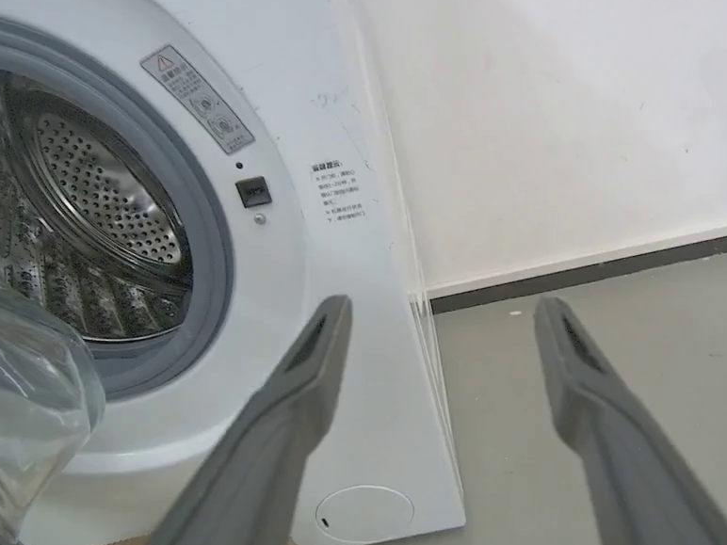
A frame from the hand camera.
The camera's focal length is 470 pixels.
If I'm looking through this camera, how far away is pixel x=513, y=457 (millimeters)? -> ~649mm.
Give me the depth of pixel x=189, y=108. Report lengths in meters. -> ~0.355m.
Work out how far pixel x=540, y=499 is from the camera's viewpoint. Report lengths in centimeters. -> ~58.3cm.
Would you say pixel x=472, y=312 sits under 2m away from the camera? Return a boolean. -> True
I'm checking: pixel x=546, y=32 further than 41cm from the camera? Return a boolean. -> True
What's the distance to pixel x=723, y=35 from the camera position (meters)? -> ~0.713m.
